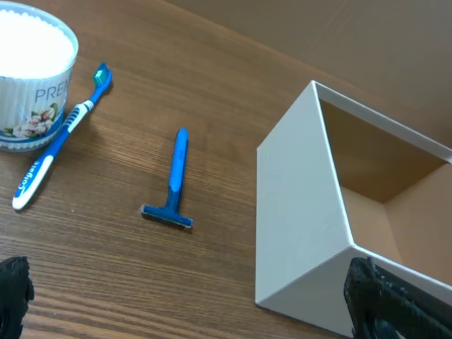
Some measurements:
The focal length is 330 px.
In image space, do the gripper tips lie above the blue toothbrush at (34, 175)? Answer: No
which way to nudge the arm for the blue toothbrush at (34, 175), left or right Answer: left
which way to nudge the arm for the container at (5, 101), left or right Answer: left
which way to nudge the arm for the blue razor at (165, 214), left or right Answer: left
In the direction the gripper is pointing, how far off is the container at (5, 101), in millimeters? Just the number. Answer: 140
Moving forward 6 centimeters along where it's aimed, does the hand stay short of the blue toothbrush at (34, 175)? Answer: Yes
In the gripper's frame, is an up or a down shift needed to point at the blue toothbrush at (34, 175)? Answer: down
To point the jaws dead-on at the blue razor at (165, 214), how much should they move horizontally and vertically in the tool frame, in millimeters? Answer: 19 to the left / 85 down
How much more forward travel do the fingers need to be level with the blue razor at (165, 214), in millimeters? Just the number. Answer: 148
